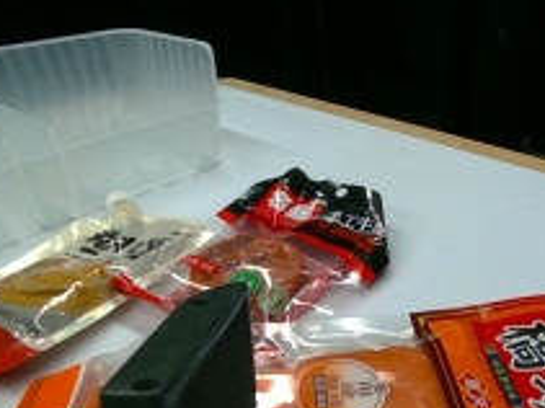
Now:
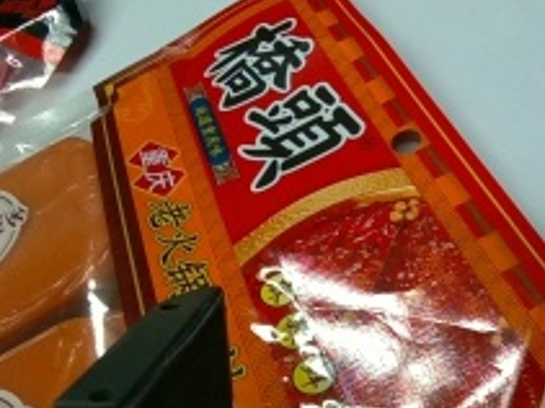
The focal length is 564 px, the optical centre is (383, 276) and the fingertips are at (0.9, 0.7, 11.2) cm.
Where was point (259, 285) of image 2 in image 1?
out of view
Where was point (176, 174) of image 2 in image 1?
[488, 402]
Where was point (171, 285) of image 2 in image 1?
out of view
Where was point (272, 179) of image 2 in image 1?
out of view
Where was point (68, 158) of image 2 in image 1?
[411, 362]
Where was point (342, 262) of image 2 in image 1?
out of view
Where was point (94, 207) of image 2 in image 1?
[438, 404]
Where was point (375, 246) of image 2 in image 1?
out of view
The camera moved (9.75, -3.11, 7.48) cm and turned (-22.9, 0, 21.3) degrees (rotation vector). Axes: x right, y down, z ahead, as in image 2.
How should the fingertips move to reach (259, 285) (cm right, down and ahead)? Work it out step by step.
Same point in image 1: out of view, so can't triangulate
Estimated depth ~ 12.7 cm
Right of the camera = (x - centre x) * depth / focal length = (259 - 383) * 12.7 / 564 = -2.8 cm
Down from the camera = (y - centre y) * depth / focal length = (285 - 276) * 12.7 / 564 = 0.2 cm
Offset = (right, down, depth) - fingertips = (-2.8, 0.2, 12.7) - (0.9, 0.7, 11.2) = (-3.7, -0.5, 1.5) cm
If I closed now, would that point be between the fingertips? no
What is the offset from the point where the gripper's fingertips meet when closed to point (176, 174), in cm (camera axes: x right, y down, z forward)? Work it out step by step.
Same point in image 1: (488, 402)
Lens distortion: small
Corrected for the turn = (488, 402) rotated by (22.9, 0, -21.3) degrees = (485, 131)
Parallax in x = 485 - 176 = 309 px
Pixels from centre = 485 - 383 = 102 px
Depth = (focal length * move right - pixels from centre * move ahead) / parallax = (564 * 9.75 - 102 * 7.48) / 309 = (5499 - 762.96) / 309 = 4736.04 / 309 = 15.3 cm
Right of the camera = (x - centre x) * depth / focal length = (176 - 383) * 15.3 / 564 = -5.6 cm
Down from the camera = (y - centre y) * depth / focal length = (174 - 276) * 15.3 / 564 = -2.8 cm
Offset = (right, down, depth) - fingertips = (-5.6, -2.8, 15.3) - (0.9, 0.7, 11.2) = (-6.5, -3.5, 4.1) cm
If I closed now, would that point be between the fingertips? no
